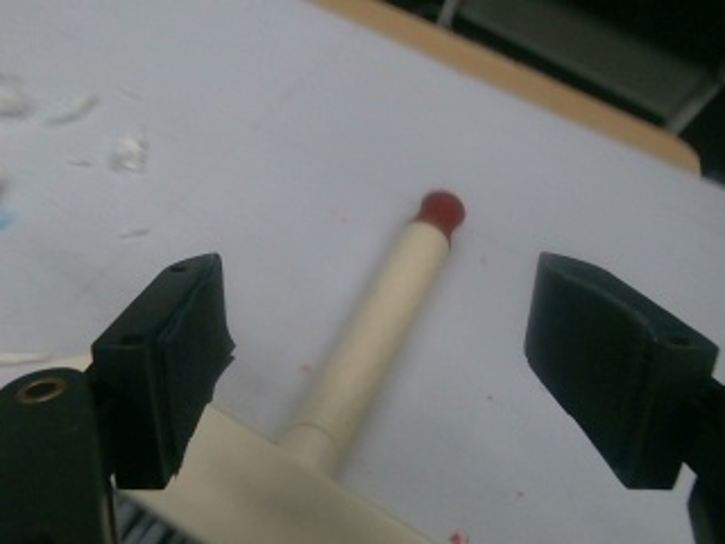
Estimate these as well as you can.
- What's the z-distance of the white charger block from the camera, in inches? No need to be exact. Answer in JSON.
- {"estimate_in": null}
